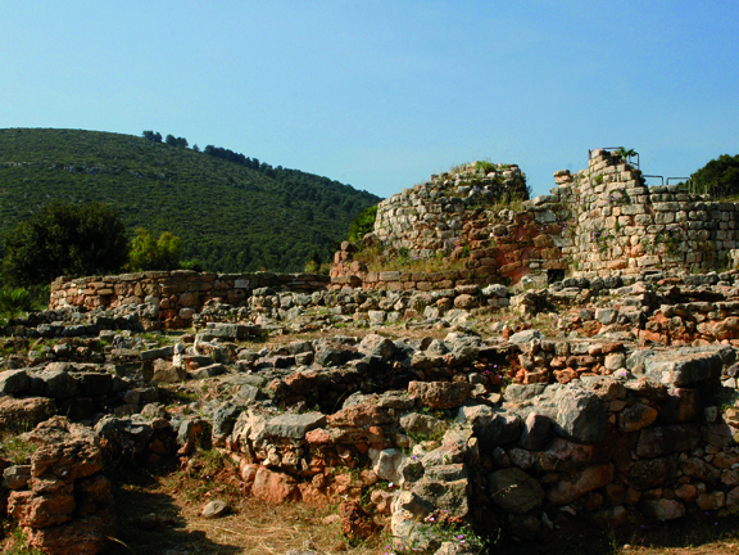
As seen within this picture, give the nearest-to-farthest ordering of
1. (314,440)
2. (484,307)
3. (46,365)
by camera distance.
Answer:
(314,440) < (46,365) < (484,307)

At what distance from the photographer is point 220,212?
5863 cm

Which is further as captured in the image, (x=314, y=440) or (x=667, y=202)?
(x=667, y=202)

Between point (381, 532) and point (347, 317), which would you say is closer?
point (381, 532)

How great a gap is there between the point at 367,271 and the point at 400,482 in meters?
10.5

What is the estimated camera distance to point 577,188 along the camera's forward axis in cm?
1465

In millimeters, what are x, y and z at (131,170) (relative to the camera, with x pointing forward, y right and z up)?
(65352, -24266, 10931)

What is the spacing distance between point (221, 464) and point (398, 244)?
33.9ft

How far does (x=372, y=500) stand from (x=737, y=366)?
3.61m

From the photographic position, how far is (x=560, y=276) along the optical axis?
14.2 meters

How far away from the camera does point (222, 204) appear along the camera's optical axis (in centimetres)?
6149

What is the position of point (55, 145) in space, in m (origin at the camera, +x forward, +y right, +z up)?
(69.80, -34.06, 14.29)

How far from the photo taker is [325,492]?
14.4 ft

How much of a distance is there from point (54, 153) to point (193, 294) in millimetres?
61286

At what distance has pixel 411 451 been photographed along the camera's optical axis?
4271mm

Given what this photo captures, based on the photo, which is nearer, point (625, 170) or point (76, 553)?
point (76, 553)

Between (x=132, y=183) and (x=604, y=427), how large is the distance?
63084 millimetres

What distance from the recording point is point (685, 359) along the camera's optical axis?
4.85m

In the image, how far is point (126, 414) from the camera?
20.0ft

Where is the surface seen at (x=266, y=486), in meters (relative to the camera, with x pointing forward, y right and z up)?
(4.64, -0.75, -1.52)

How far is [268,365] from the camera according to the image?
726 cm

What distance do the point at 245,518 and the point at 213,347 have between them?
13.4 feet

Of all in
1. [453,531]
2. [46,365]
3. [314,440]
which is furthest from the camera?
[46,365]
